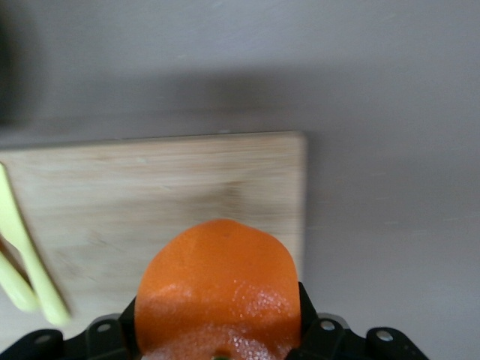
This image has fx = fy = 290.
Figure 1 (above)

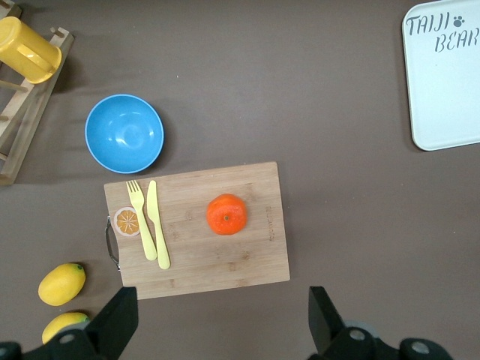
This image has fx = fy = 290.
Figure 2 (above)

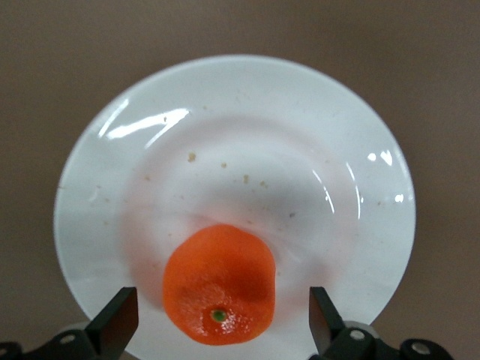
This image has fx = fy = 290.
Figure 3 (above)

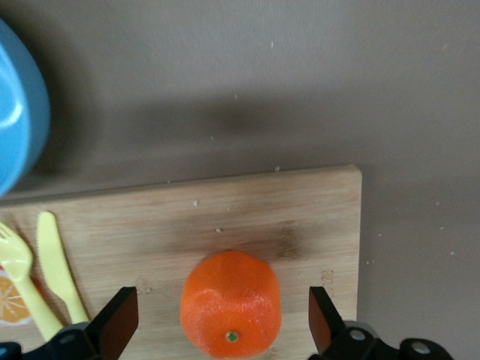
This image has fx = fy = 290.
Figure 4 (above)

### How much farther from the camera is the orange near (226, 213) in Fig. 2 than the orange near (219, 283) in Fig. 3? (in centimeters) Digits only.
34.0

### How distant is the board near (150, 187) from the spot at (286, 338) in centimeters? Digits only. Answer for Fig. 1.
16.1

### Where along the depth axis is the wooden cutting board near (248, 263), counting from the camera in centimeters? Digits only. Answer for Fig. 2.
56.5

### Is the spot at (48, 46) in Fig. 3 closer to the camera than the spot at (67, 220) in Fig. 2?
yes

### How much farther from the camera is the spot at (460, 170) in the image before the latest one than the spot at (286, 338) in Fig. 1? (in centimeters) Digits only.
9.3

